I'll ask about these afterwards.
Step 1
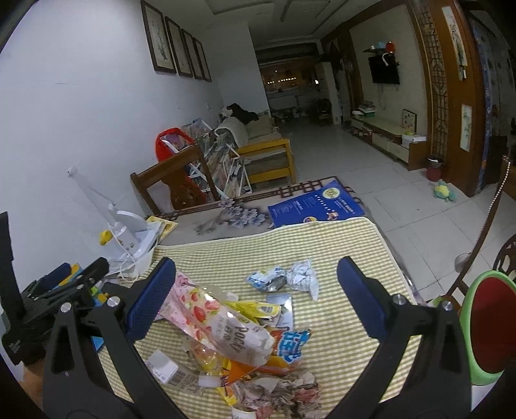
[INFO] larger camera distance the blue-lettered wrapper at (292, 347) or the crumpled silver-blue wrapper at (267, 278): the crumpled silver-blue wrapper
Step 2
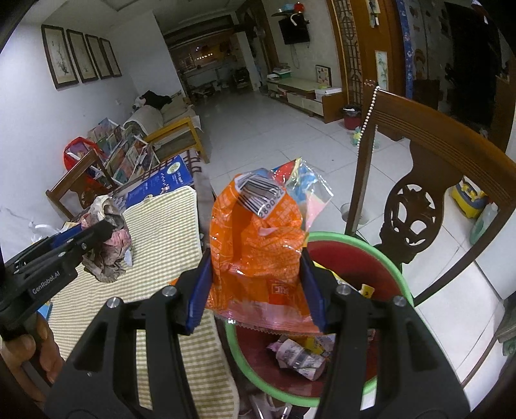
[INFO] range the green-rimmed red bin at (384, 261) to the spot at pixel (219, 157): 7 feet
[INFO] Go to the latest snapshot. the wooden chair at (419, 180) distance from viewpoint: 1 foot
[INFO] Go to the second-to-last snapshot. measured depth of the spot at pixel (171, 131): 4 feet
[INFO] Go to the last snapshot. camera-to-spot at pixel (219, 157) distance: 7 feet
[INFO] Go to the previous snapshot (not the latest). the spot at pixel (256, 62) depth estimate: 10 feet
